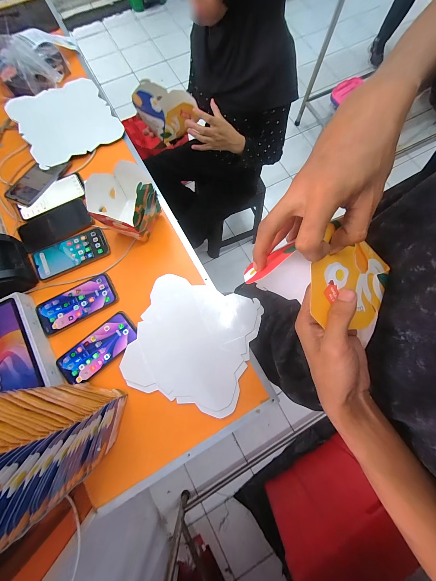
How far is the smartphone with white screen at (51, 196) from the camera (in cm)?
54.7
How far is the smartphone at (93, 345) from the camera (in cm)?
46.6
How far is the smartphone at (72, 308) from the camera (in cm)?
49.0
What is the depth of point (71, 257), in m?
0.51
